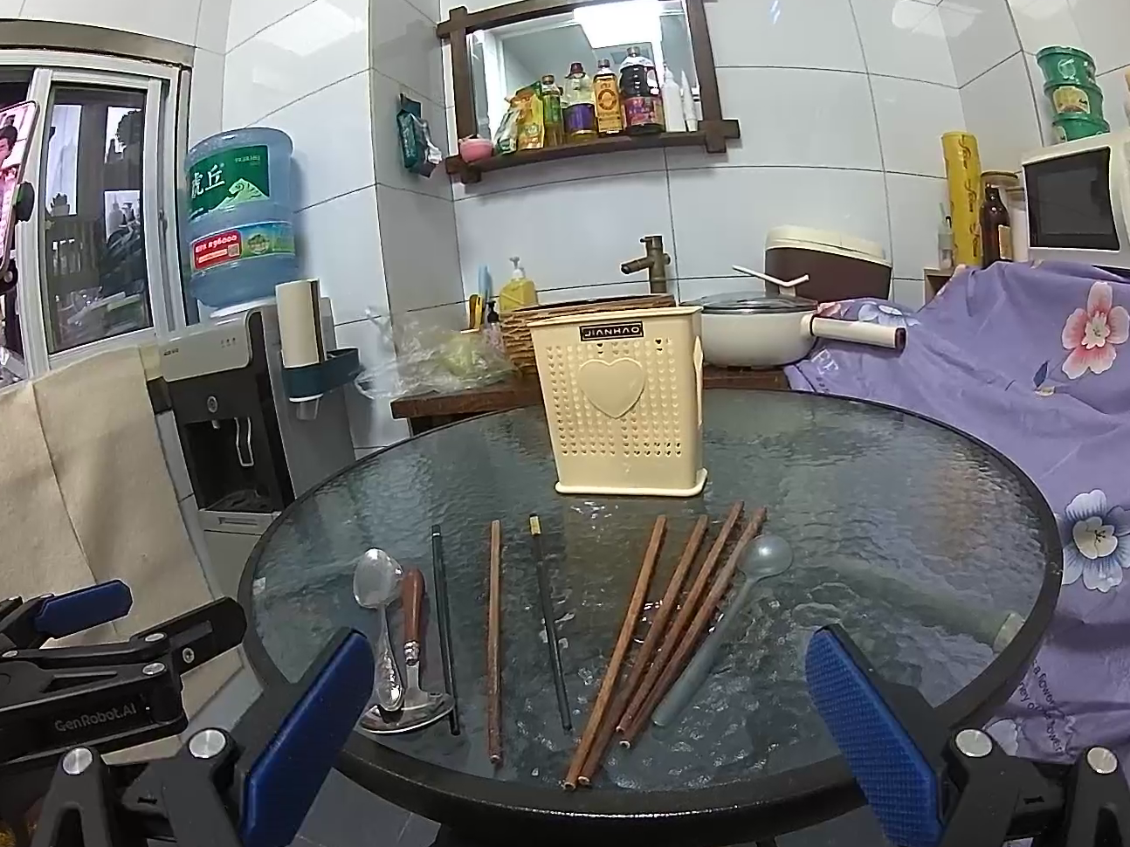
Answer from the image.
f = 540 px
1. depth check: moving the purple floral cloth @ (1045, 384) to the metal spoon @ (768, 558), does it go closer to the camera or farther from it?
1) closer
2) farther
1)
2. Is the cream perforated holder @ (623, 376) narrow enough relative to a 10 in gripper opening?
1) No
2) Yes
2)
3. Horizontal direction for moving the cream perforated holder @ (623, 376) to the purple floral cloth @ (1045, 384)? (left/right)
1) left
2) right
2)
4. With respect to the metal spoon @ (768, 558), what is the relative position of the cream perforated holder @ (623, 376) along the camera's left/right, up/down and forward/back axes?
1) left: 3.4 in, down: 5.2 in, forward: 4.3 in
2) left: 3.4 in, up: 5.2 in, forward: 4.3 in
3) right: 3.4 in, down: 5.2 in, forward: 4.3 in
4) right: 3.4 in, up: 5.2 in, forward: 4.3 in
2)
